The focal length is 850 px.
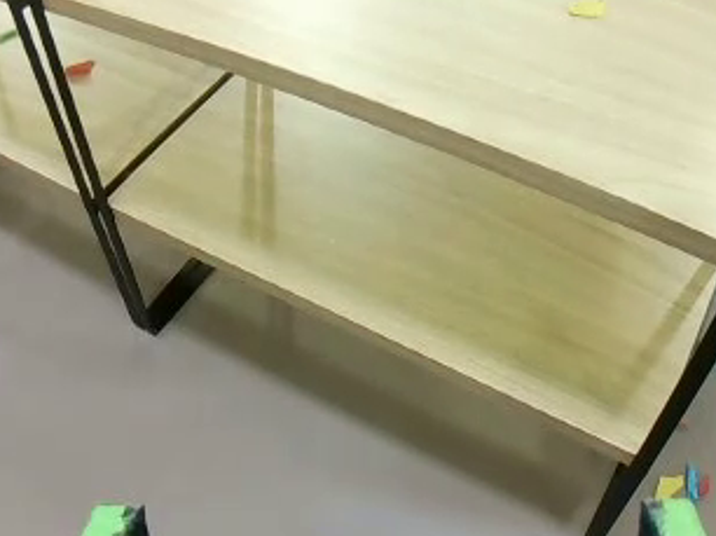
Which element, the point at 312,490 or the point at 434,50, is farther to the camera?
the point at 312,490

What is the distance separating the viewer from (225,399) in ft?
2.175

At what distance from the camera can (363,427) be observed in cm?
63.6

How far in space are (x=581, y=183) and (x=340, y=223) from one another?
241 mm

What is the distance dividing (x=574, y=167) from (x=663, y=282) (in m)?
0.210

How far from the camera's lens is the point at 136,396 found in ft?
2.137

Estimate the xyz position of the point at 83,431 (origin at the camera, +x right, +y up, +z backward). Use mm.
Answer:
(-214, -126, -632)

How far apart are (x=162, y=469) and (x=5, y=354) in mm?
173

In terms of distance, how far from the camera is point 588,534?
1.737 feet

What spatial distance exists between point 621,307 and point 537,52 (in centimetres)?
18.3

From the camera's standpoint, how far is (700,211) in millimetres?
311

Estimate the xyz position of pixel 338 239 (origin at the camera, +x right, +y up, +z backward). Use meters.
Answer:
(-0.012, 0.018, -0.533)

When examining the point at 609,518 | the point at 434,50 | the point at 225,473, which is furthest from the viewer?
the point at 225,473

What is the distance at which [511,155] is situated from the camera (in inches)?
12.97

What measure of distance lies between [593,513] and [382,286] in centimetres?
19.9

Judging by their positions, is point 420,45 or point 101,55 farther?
point 101,55

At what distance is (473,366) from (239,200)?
0.646 feet

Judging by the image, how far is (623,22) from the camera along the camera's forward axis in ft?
1.274

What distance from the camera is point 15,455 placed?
24.24 inches

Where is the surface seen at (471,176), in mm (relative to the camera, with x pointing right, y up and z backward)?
(76, 61, -563)

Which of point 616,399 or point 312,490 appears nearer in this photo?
point 616,399

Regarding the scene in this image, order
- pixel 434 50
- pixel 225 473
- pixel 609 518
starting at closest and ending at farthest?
pixel 434 50 < pixel 609 518 < pixel 225 473

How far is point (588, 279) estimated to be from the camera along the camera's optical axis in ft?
1.652
